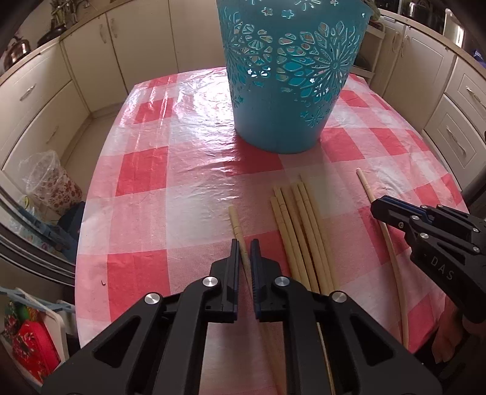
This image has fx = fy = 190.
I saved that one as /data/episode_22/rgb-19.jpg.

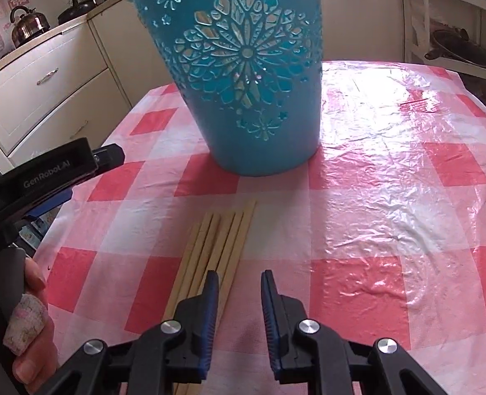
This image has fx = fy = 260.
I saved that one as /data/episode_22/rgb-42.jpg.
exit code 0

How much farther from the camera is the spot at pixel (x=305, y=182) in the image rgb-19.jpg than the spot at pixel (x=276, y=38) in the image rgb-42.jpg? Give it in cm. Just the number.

4

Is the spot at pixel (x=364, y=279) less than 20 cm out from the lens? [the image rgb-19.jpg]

Yes.

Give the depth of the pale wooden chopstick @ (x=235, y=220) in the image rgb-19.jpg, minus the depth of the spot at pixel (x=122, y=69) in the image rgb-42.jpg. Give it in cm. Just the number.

-105

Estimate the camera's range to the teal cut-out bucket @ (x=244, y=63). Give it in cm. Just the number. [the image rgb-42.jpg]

13

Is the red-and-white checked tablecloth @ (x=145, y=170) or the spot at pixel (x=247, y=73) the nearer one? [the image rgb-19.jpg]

spot at pixel (x=247, y=73)

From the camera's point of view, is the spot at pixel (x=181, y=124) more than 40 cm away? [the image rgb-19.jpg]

No.

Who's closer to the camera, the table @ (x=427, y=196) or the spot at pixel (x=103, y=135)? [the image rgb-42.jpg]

table @ (x=427, y=196)

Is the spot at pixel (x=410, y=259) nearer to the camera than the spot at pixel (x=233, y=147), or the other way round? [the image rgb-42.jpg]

spot at pixel (x=410, y=259)

